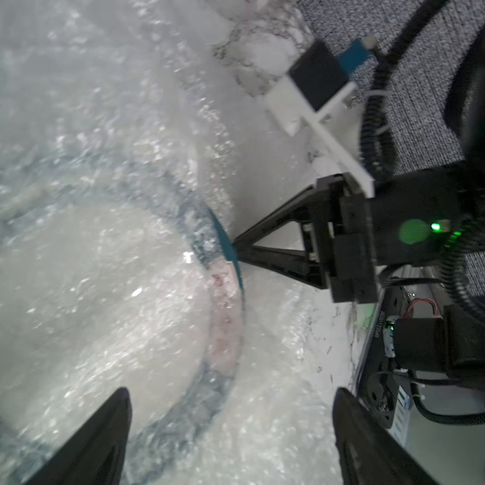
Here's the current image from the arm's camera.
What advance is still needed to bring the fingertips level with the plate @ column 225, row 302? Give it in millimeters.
107 millimeters
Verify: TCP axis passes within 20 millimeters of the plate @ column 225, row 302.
No
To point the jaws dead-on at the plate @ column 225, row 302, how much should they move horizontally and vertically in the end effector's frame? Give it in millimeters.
Right by 1 millimeter and down by 44 millimeters
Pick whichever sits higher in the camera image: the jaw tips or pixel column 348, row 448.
The jaw tips
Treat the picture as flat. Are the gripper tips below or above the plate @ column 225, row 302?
Below
